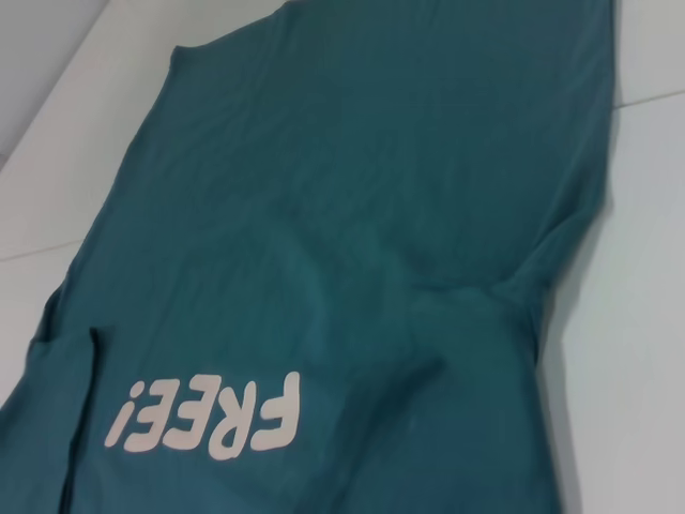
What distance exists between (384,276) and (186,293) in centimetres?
19.5

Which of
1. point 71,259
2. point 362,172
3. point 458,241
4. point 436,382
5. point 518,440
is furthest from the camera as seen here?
point 71,259

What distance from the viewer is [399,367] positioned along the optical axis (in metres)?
0.37

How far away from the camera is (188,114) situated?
2.378 feet

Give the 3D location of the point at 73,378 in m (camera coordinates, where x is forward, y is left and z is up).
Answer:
(0.553, 0.233, -0.101)

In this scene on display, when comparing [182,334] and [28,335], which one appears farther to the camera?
[28,335]

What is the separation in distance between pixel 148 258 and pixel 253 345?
0.20m

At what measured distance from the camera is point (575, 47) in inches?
17.28

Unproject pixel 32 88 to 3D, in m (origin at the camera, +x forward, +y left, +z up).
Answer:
(1.054, 0.510, 0.275)

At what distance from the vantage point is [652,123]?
370mm

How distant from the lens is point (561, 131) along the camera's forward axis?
1.326ft

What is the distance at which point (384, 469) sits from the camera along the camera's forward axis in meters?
0.34

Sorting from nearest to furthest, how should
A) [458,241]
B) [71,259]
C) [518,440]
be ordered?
1. [518,440]
2. [458,241]
3. [71,259]

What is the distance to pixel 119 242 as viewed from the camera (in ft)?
2.12

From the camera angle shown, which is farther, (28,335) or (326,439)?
(28,335)

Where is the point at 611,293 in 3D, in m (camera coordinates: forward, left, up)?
(0.326, -0.131, -0.017)

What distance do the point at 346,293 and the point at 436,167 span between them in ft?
0.36

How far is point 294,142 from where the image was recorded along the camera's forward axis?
0.57 metres

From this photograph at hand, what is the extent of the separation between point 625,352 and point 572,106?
17.5 cm

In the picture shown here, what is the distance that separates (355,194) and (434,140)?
0.225ft

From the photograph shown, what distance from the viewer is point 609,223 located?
13.73 inches

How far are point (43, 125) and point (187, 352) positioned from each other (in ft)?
2.20

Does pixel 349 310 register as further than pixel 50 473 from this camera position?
No
